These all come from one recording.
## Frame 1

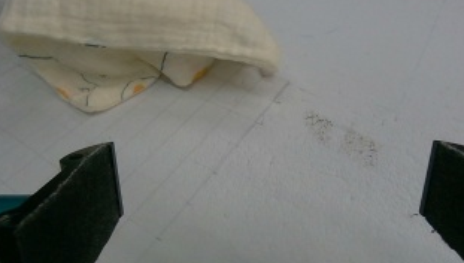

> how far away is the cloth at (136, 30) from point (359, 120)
15.4 centimetres
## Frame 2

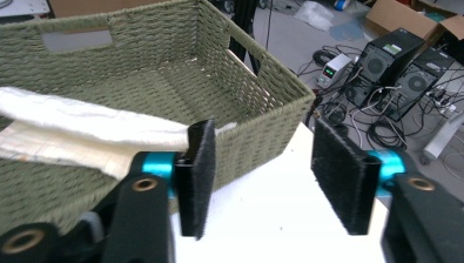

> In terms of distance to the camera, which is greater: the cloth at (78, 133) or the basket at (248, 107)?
The basket
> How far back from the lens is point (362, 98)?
146.7 centimetres
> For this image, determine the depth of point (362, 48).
200.9 centimetres
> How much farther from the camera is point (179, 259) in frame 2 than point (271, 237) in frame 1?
11.3 centimetres
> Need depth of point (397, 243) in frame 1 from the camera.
15.4 centimetres
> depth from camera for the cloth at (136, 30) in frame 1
20.7 centimetres
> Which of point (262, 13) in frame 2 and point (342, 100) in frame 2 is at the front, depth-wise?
Point (342, 100) in frame 2
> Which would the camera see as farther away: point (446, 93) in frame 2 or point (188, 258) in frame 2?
Point (446, 93) in frame 2
